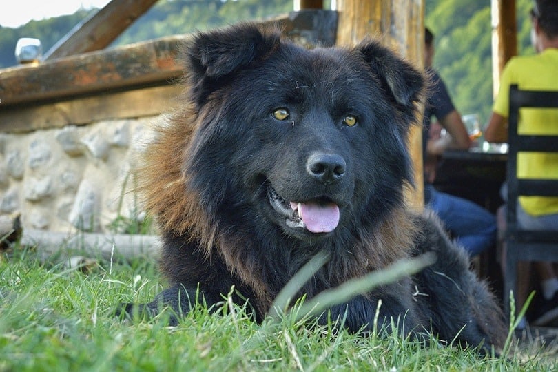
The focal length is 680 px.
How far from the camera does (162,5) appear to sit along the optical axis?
22562 millimetres

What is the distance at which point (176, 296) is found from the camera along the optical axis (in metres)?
2.77

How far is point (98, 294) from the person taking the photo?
2641mm

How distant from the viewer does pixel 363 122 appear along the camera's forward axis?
3121 mm

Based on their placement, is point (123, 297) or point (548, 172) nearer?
point (123, 297)

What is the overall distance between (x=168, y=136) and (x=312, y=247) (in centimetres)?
92

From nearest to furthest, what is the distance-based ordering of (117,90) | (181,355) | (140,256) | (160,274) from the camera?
(181,355) < (160,274) < (140,256) < (117,90)

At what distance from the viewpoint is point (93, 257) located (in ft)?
14.9

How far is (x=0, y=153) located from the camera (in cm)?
675

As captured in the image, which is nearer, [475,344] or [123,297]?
[123,297]

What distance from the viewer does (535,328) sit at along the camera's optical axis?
5.00 meters

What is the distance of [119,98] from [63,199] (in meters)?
1.18

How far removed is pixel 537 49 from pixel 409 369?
4.45 metres

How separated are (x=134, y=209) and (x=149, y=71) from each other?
1138 mm

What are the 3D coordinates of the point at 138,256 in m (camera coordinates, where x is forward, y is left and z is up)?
(4.60, 0.96, -0.48)

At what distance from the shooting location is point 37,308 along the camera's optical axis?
1.93 metres

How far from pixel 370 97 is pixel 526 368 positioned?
137 cm

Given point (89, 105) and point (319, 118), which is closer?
point (319, 118)

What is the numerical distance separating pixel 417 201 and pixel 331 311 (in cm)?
186

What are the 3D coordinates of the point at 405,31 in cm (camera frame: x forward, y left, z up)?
(442, -83, 101)

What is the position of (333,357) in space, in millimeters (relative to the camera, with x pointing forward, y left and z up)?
(2205, -176, -557)

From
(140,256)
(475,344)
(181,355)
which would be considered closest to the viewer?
(181,355)

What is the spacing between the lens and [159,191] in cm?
328
